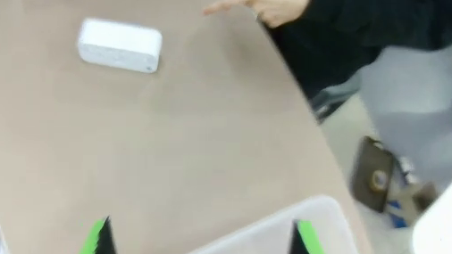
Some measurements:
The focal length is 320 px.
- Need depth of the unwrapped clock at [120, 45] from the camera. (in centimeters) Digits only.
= 50.0
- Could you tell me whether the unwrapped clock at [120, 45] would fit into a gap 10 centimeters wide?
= Yep
